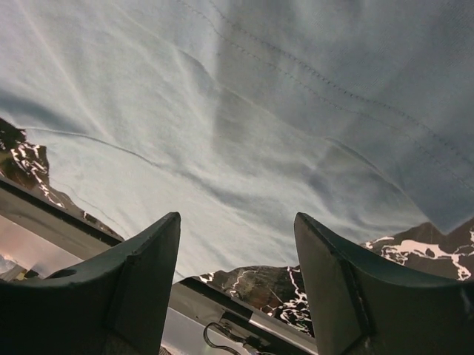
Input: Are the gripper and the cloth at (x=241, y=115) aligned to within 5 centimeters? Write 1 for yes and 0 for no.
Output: 1
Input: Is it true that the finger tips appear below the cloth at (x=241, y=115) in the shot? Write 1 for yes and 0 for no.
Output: 1.
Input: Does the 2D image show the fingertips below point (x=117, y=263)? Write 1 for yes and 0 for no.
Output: 0.
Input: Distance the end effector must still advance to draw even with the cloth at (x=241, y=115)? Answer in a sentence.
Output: Measured along the approach axis, the fingertips are short of the cloth at (x=241, y=115) by 4.2 centimeters.
